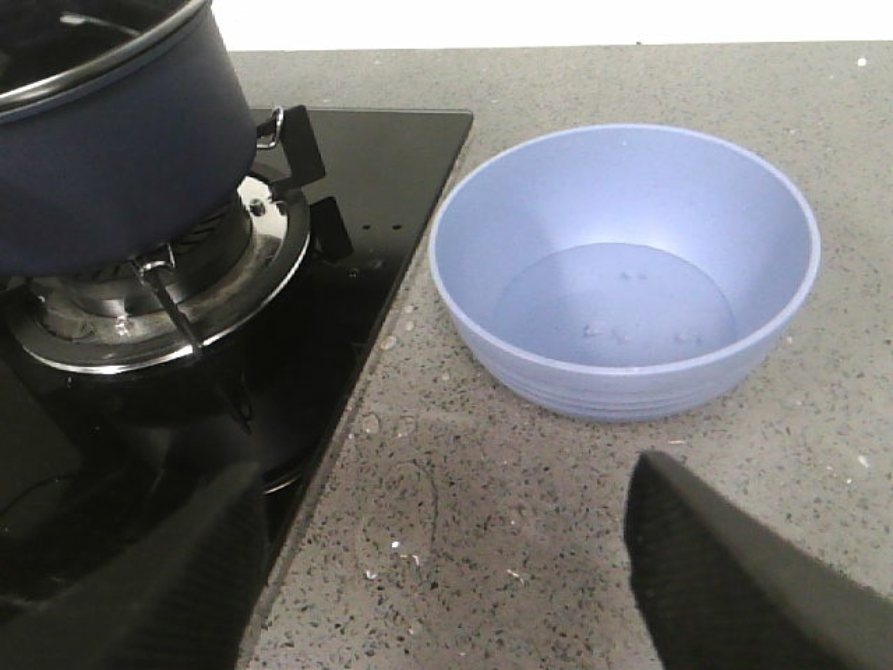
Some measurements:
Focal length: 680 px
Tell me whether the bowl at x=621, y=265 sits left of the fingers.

no

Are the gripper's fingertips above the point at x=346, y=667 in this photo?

yes

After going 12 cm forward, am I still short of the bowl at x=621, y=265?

yes

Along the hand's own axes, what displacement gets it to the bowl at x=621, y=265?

right: 8.6 cm, down: 2.2 cm and forward: 22.3 cm

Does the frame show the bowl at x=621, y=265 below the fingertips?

no

